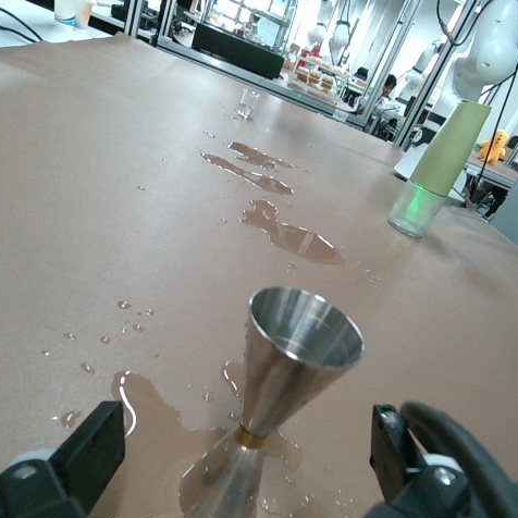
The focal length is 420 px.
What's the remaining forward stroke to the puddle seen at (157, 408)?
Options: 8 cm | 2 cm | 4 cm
8 cm

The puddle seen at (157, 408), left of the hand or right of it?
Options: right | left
left

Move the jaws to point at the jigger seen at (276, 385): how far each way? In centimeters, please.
1 cm right, 2 cm up

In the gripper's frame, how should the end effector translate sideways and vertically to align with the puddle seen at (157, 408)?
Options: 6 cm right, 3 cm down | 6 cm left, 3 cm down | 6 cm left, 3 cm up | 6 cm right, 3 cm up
6 cm left, 3 cm down

